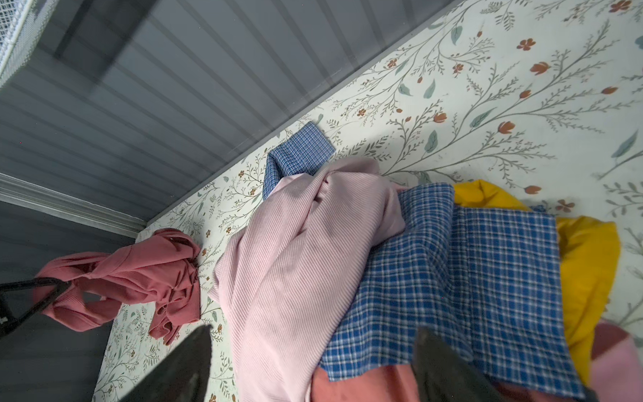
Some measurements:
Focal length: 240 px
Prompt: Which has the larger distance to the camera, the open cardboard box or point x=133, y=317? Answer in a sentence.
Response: This image doesn't seem to have an open cardboard box in it.

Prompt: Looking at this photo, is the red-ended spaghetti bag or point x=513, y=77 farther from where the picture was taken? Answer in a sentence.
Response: I can't see the red-ended spaghetti bag here.

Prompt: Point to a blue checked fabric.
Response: x=447, y=275

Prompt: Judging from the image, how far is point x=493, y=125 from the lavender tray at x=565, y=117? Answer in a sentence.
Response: This image doesn't seem to have a lavender tray in it.

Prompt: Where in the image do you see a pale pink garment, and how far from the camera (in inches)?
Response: x=302, y=244, 7.5 in

